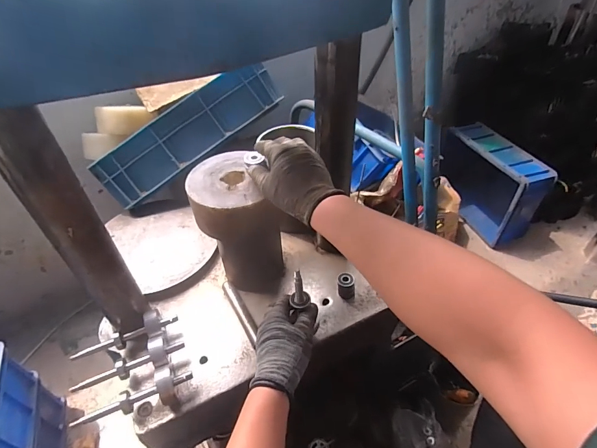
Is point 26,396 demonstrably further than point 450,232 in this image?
No

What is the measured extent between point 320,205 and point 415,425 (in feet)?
2.022

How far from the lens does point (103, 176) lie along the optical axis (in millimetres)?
751

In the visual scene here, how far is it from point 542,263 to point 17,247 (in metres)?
1.647

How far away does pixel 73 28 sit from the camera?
0.950 ft

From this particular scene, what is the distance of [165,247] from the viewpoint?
727mm

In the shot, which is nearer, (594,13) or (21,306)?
(21,306)

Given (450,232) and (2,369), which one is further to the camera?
(450,232)

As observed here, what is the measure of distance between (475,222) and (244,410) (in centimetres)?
122.3

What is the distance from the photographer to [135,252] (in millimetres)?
720

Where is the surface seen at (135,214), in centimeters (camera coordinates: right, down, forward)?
(-36.1, -2.1, 80.0)

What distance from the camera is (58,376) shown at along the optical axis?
1.010m

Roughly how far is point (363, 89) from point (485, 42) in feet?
1.995

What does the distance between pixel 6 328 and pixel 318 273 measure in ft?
3.468

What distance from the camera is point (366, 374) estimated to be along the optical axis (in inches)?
35.29

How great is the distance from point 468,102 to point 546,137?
0.338 m

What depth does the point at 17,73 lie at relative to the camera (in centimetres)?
29.4

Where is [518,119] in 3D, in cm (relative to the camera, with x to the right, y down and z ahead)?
(83.8, -40.0, 137.5)

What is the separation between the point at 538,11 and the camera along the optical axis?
4.840ft

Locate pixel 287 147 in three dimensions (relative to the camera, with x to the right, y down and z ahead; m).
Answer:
(-0.014, -0.103, 0.481)

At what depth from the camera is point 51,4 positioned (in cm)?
27.6

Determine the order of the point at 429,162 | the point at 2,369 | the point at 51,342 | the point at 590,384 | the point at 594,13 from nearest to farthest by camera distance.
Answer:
the point at 590,384 → the point at 429,162 → the point at 2,369 → the point at 51,342 → the point at 594,13

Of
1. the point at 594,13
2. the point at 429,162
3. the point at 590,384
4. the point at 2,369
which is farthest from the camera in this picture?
the point at 594,13
